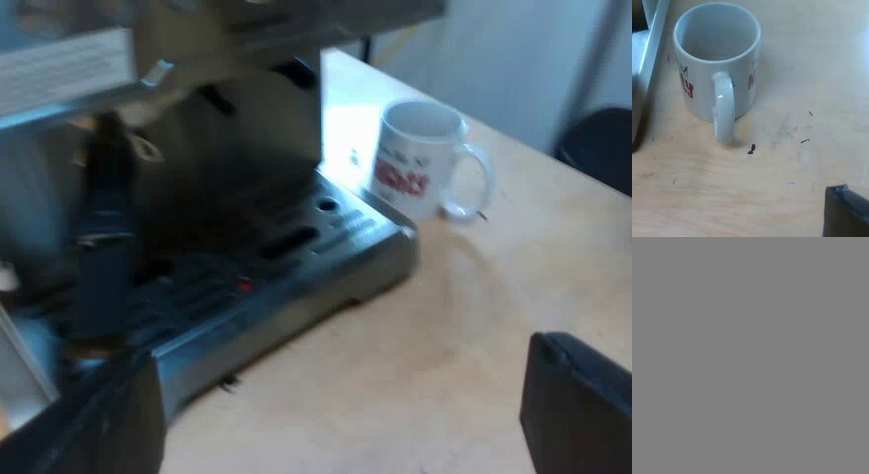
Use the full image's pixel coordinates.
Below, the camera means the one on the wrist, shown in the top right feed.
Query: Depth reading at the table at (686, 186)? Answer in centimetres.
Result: about 36.8 centimeters
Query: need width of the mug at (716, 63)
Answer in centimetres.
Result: about 7.5 centimeters
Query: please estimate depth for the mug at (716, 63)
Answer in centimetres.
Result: about 33.1 centimeters
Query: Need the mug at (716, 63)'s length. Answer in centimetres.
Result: about 13.5 centimeters
